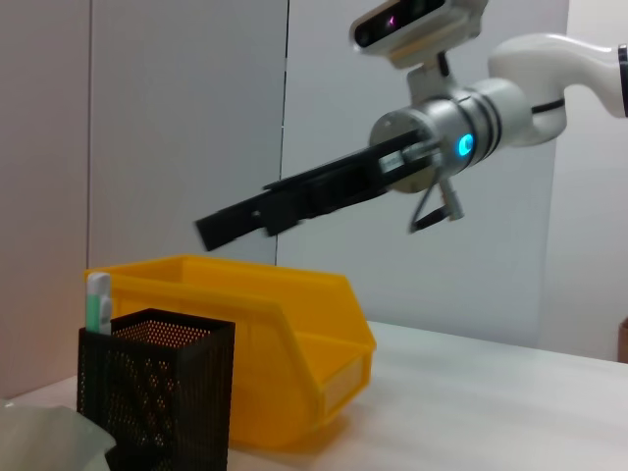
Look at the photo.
distance from pixel <432, 359> to pixel <512, 240>? Answer in centimetres.

It comes to 21.9 cm.

How far from the camera would you say pixel <512, 240> is? Answer in centimetres.

Somewhere near 82.3 cm.

What's the z-distance of pixel <387, 102> from the camera? Answer in centimetres.

Its depth is about 85.7 cm.

